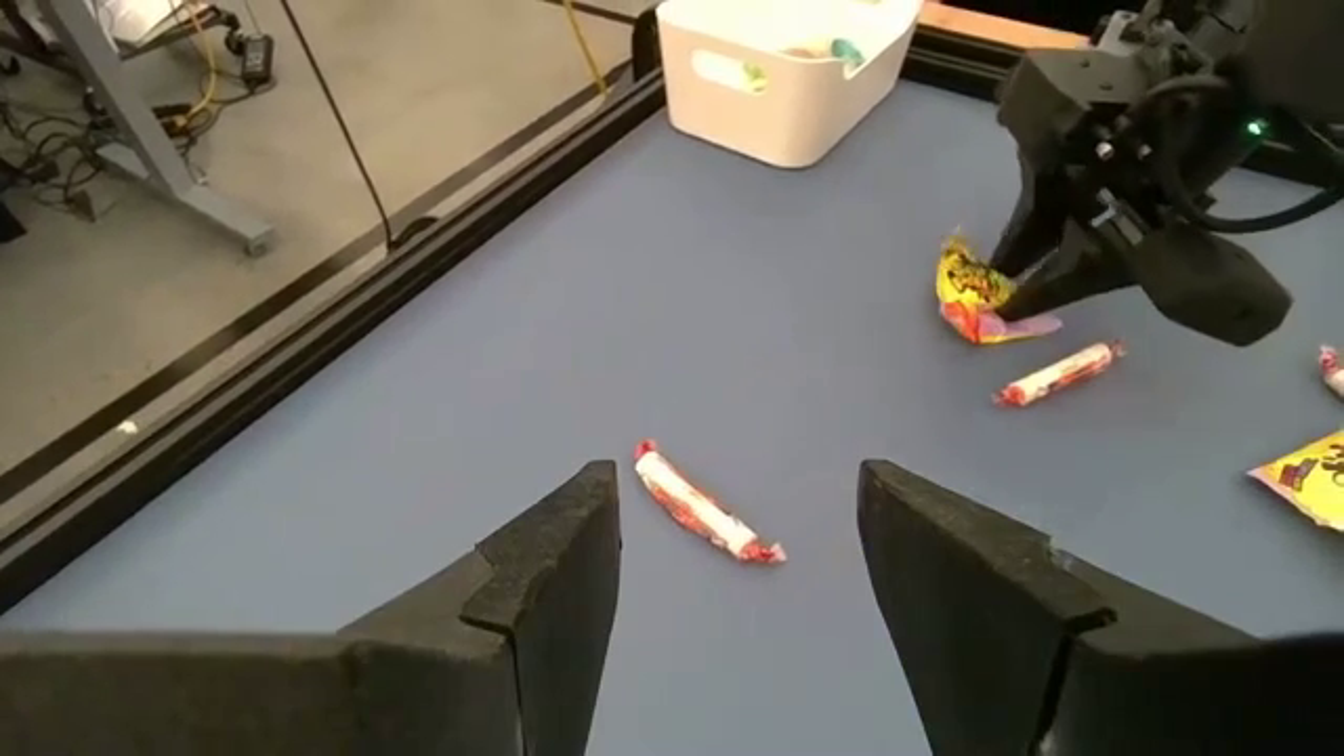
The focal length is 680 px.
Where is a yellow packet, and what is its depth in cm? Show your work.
Location: (973, 286)
Edges: (936, 263), (1024, 339)
Apparent size = √((1024 − 936)² + (339 − 263)²) = 116 px
Physical size ≈ 6.3 cm
Distance from the camera = focal length × physical size / apparent size = 680 × 6.3 / 116 = 36.9 cm
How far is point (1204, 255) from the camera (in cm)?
27.2
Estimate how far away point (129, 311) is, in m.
1.65
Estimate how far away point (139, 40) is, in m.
2.32
